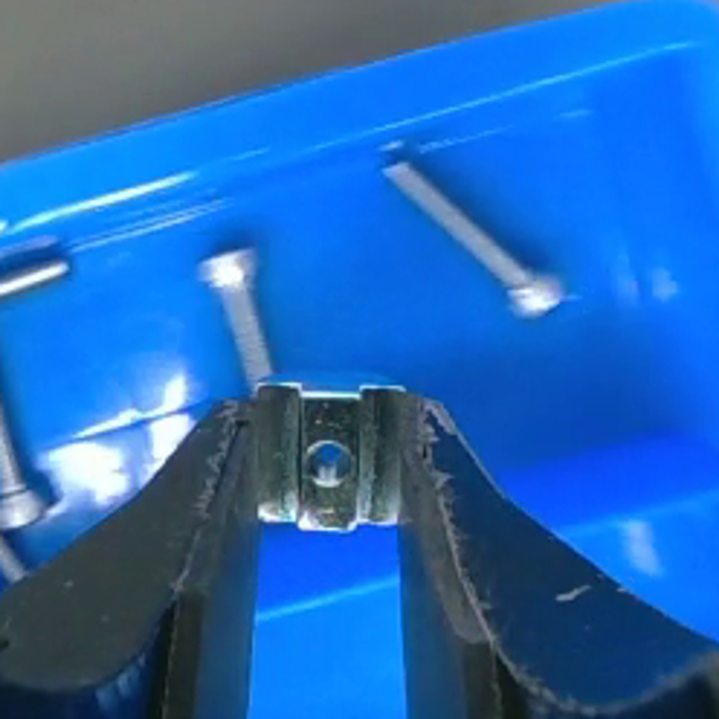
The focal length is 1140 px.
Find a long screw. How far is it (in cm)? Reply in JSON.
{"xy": [230, 268], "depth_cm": 26.3}
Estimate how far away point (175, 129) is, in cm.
19.1
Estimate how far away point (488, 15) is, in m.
0.270
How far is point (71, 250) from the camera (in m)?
0.269
